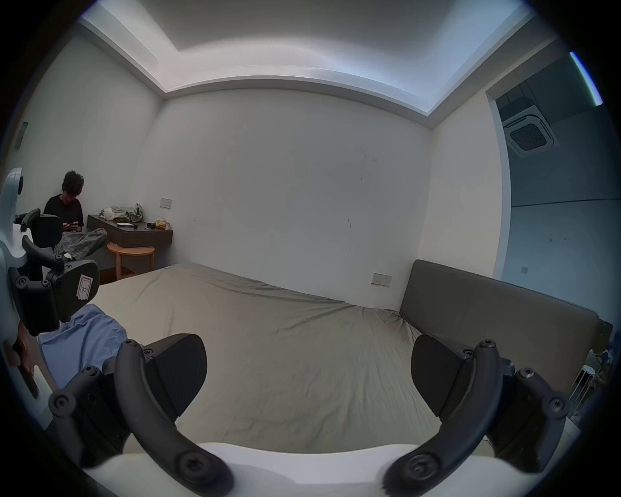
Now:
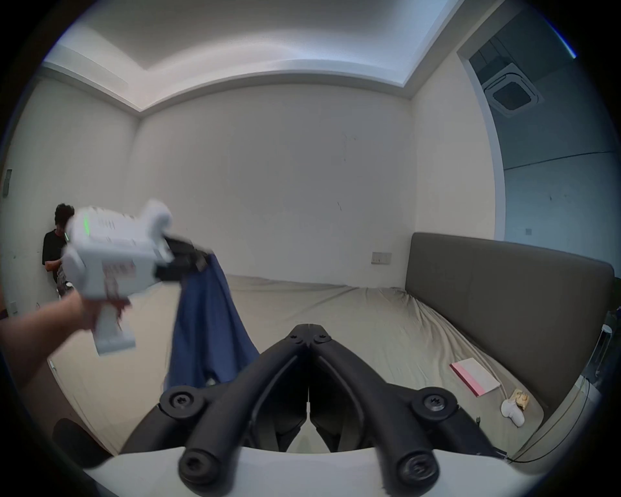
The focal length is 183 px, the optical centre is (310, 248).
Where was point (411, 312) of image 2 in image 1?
[405, 335]
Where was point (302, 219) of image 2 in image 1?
[311, 231]
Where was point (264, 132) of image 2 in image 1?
[287, 139]
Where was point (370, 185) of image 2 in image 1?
[381, 208]
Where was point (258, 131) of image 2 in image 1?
[281, 136]
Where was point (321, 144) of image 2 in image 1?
[341, 161]
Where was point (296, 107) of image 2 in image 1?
[322, 119]
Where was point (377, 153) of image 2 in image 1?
[392, 178]
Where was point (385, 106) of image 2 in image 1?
[407, 133]
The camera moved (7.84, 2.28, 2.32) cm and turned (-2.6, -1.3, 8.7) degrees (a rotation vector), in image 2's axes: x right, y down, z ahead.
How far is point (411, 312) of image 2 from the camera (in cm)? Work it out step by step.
Same point in image 1: (405, 335)
Lens distortion: too large to triangulate
Estimated depth ≈ 100.2 cm
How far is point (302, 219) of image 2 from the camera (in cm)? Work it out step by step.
Same point in image 1: (311, 231)
Lens distortion: small
Without the rotation = (311, 231) rotated by (2.6, 1.3, -8.7) degrees = (312, 222)
Shift in x = 312 - 302 = 10 px
Pixels from centre = 312 - 310 = 2 px
Depth = (focal length × move right - pixels from centre × move ahead) / shift = (183 × 7.84 - 2 × 2.32) / 10 = (1434.72 - 4.64) / 10 = 1430.08 / 10 = 143.0 cm
